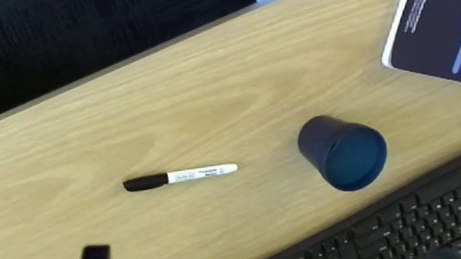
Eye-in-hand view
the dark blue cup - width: 0.100 meters
